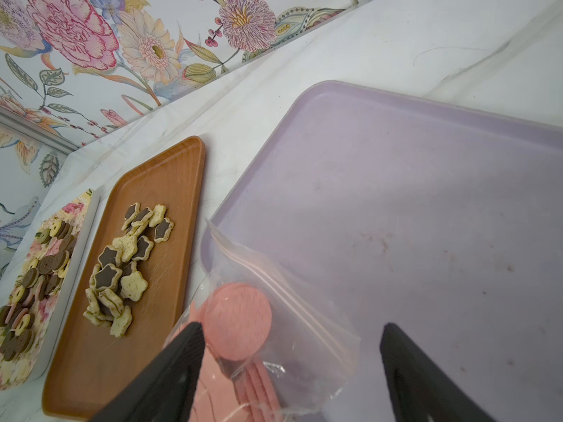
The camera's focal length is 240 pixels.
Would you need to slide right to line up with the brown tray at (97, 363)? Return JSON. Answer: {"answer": false}
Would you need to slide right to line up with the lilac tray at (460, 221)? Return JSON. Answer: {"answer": true}
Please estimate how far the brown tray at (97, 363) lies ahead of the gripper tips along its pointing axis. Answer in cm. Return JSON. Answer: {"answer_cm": 10.4}
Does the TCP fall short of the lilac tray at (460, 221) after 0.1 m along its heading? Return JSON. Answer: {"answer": false}
